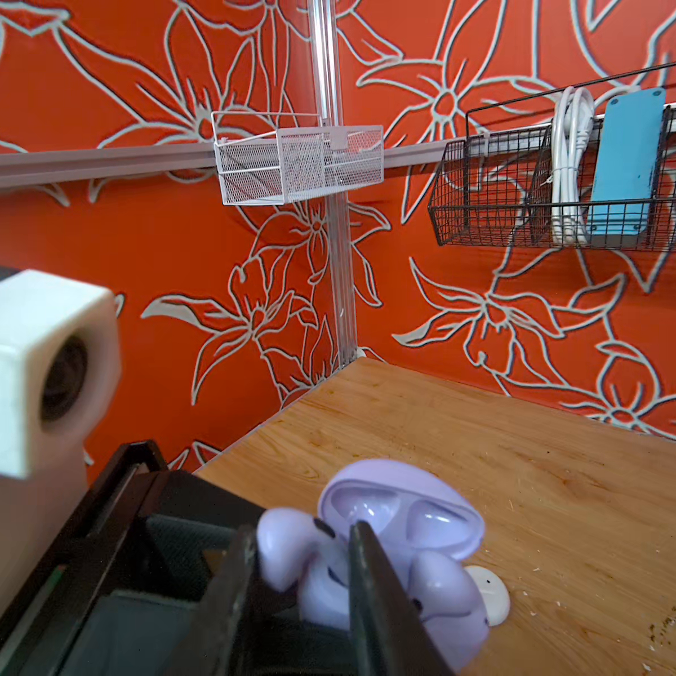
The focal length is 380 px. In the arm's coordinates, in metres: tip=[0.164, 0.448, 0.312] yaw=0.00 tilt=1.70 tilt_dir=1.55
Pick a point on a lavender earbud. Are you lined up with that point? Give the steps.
Lavender earbud: at (281, 547)
Spot straight below the gripper: (299, 543)
Offset right in the image ≈ -0.004 m
Offset up in the image ≈ -0.005 m
Image right, in the arm's axes = (cos(yaw), sin(yaw)) = (cos(0.00), sin(0.00)) = (1.000, 0.000)
Image up, in the arm's axes = (-sin(yaw), cos(yaw)) = (0.000, 1.000)
Move = offset right · image right + offset up · image up = -0.004 · (1.000, 0.000) + (-0.005) · (0.000, 1.000) = (-0.004, -0.005) m
Goal = tip + move = (0.164, 0.448) + (-0.004, -0.005) = (0.160, 0.443) m
Length of the move = √((-0.004)² + (-0.005)²) = 0.006 m
Lined up (within 0.02 m)? 0.006 < 0.02, so yes
